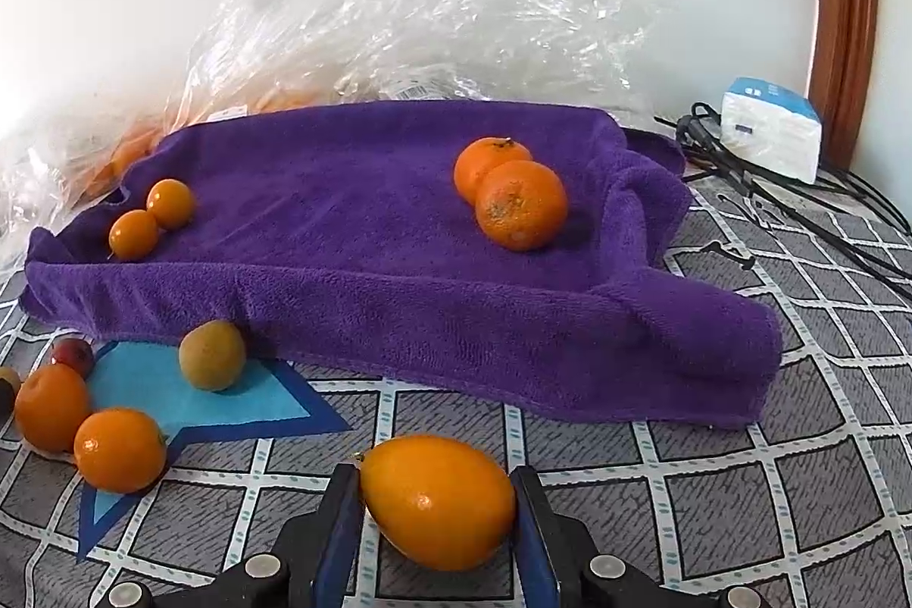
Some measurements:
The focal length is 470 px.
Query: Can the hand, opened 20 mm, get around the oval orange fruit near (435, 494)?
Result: no
